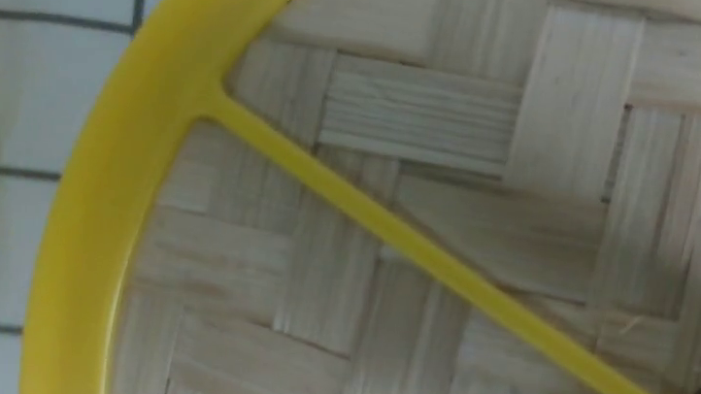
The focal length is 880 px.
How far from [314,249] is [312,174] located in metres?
0.01

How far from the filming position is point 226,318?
146mm

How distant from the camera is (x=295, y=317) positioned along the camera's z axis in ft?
0.47

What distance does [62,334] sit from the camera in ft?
0.48

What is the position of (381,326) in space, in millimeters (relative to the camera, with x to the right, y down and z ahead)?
(5, 21, 141)

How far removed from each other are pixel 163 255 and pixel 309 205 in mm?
25

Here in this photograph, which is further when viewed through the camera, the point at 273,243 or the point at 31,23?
the point at 31,23

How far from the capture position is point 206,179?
14.5 centimetres

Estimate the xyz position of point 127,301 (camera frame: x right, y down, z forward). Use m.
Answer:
(-0.036, 0.017, 0.147)

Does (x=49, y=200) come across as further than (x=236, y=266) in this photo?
Yes

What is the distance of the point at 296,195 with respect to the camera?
0.466 feet

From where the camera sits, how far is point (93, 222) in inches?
5.75

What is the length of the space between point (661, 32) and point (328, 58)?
0.181 feet

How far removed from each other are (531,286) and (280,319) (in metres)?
0.04

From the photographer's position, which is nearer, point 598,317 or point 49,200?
point 598,317

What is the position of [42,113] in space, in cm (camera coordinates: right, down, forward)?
(-8.5, -2.3, 25.9)

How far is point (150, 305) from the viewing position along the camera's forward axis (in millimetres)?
147

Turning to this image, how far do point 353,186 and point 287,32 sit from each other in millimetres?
27

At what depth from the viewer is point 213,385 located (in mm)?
146

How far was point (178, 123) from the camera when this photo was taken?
14.4cm
